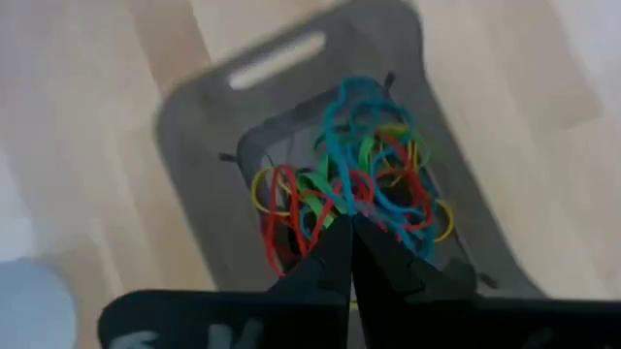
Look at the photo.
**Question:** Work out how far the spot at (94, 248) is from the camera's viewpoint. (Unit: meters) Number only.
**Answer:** 0.242

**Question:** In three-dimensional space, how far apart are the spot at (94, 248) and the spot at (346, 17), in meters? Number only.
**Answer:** 0.260

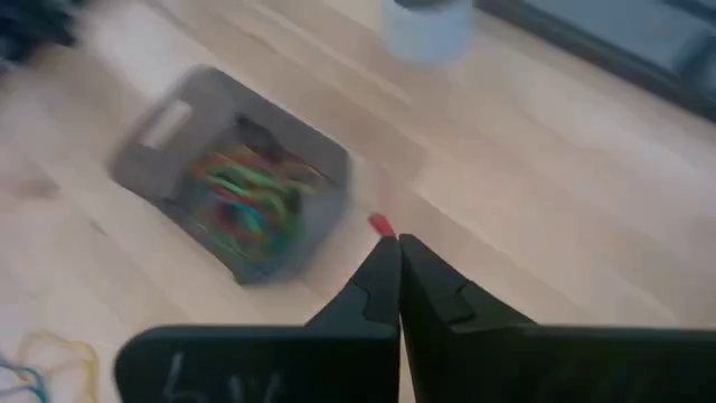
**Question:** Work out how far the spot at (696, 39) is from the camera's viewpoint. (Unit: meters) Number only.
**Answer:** 0.400

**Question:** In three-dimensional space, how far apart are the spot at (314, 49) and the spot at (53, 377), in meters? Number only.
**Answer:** 0.439

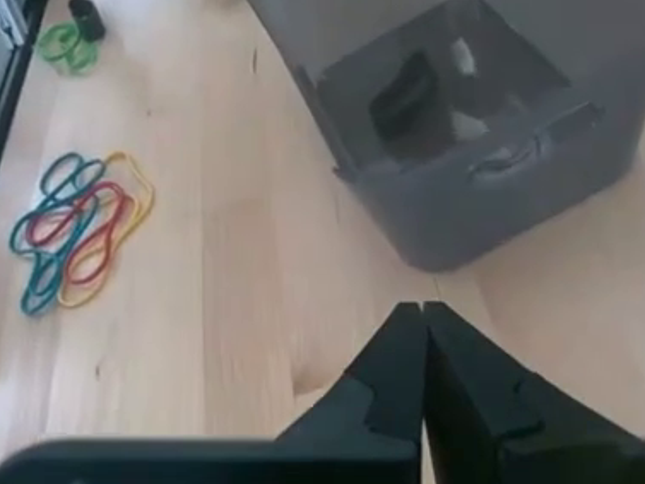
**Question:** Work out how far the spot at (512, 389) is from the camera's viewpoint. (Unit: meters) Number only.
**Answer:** 0.069

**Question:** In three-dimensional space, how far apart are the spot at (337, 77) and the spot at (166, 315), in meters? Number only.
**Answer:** 0.173

